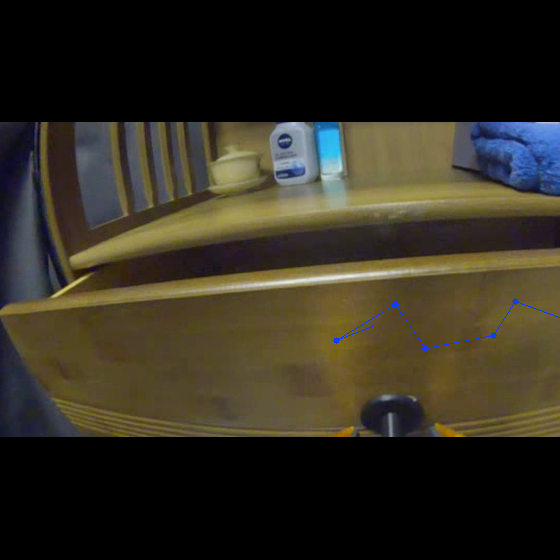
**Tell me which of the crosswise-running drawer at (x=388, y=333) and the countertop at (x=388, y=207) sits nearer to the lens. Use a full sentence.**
Comparing how far the crosswise-running drawer at (x=388, y=333) and the countertop at (x=388, y=207) are from the camera, the nearer is the crosswise-running drawer.

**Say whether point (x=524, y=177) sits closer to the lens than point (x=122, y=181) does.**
Yes

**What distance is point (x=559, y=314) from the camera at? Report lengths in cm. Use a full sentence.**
In this image, the depth of point (x=559, y=314) is roughly 10.0 centimeters.

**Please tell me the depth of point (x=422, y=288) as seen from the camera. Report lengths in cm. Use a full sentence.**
Point (x=422, y=288) lies at roughly 11.2 centimeters from the camera.

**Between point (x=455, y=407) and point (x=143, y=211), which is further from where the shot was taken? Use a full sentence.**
Looking at point (x=143, y=211) and point (x=455, y=407), the one further back is point (x=143, y=211).

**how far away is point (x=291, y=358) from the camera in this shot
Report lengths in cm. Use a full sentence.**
In camera coordinates, point (x=291, y=358) has a depth of 13.8 centimeters.

